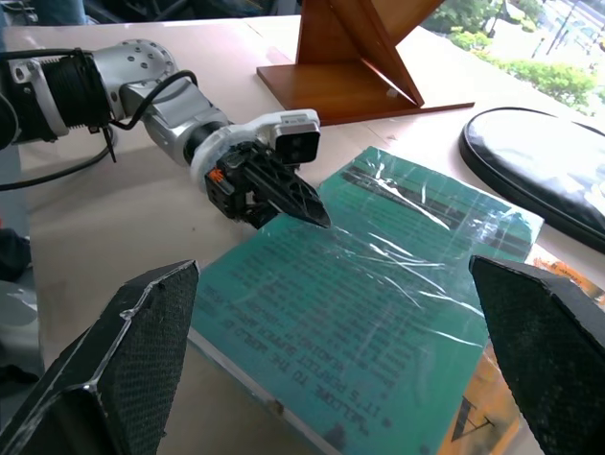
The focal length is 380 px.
As the crow flies, the surface at (295, 326) to the surface at (239, 251) is 0.062m.
In this image, the depth of the surface at (500, 121) is roughly 0.530m.
The depth of the surface at (239, 251) exceeds that of the surface at (180, 328) by 0.139m.
